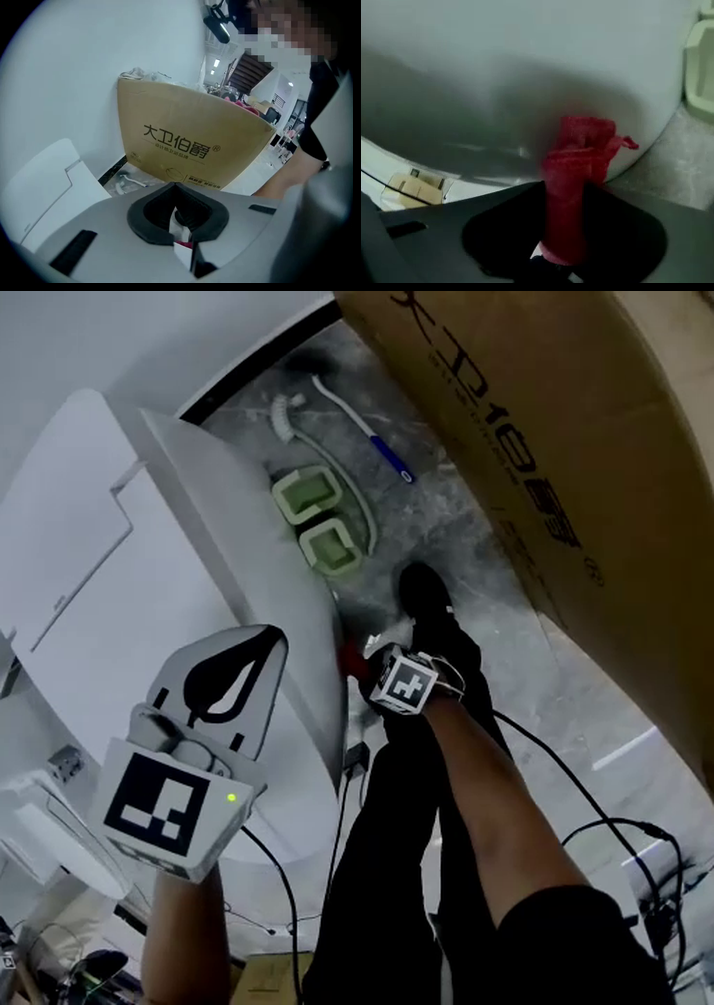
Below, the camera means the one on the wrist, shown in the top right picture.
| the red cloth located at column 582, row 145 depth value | 10.0cm. |
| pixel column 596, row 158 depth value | 9.3cm. |
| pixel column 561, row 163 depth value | 9.5cm. |
